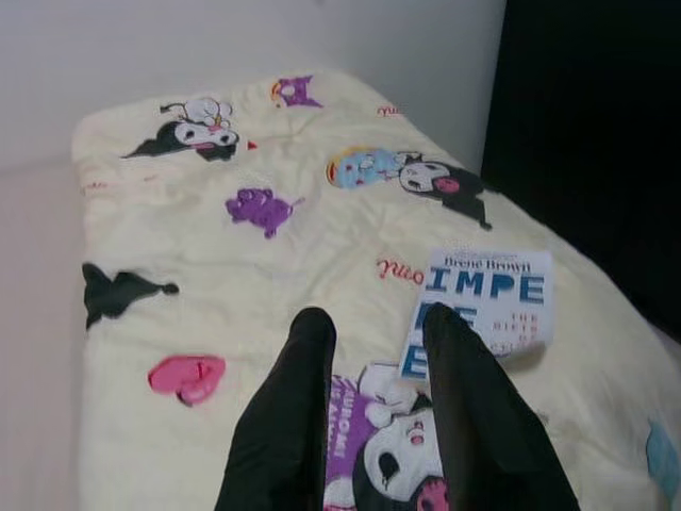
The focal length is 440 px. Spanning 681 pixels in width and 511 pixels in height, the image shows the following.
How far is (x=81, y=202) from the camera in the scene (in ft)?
2.544

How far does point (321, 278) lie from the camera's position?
0.537m

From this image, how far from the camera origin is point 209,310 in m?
0.499

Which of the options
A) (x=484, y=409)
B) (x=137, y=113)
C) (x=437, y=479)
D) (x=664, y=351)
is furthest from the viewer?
(x=137, y=113)

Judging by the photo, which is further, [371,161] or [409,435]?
[371,161]

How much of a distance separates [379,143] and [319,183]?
0.170 meters

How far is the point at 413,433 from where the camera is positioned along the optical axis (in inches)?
14.80

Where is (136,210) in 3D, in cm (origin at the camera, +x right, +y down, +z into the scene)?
(-30.7, -6.6, 63.4)

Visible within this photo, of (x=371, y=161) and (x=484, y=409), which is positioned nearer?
(x=484, y=409)

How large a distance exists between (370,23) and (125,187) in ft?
2.184

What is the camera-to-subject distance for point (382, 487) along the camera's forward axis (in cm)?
35.4

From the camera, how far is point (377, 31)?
101.4 cm

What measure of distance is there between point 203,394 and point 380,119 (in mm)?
649

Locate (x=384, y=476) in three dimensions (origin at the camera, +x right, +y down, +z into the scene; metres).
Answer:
(0.031, 0.182, 0.358)

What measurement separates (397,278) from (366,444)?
214 millimetres

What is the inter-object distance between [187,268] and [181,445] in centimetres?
24.2

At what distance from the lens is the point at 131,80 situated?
0.876 meters

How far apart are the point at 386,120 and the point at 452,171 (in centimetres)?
21.9

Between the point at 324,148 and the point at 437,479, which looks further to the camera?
the point at 324,148

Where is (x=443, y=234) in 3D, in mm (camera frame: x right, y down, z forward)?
(131, -28, 589)

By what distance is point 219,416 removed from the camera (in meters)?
0.383

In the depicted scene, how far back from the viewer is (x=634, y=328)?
50.3 centimetres

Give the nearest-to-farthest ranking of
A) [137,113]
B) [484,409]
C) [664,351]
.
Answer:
[484,409] → [664,351] → [137,113]
